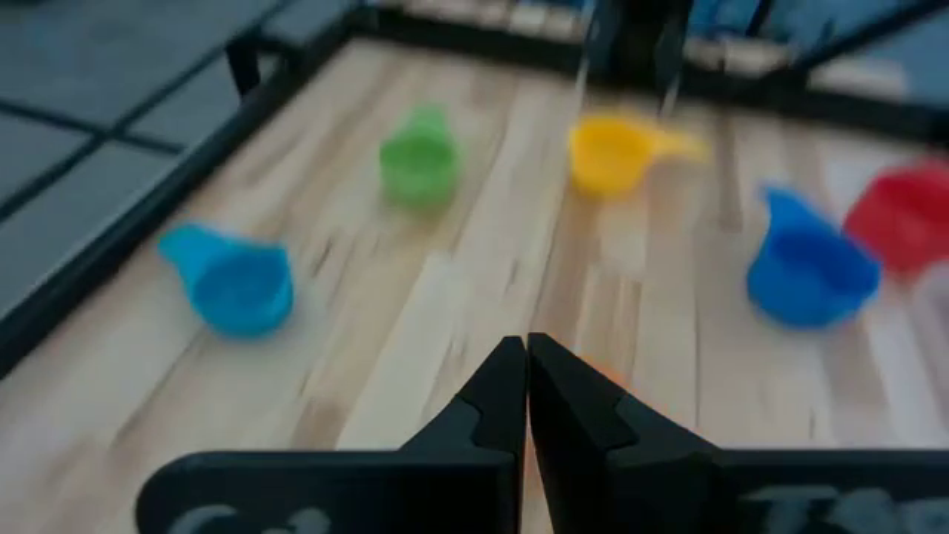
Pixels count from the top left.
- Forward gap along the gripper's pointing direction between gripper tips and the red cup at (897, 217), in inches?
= 11.1
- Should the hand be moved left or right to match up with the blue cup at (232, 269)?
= left
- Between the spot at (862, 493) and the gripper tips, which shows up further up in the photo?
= the gripper tips
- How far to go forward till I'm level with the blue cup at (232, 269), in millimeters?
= 229
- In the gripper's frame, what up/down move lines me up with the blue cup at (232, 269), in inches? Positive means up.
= -2.4
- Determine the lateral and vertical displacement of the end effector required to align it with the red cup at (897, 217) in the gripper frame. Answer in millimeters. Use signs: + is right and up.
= [+328, -34]
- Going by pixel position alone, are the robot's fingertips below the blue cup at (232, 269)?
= yes
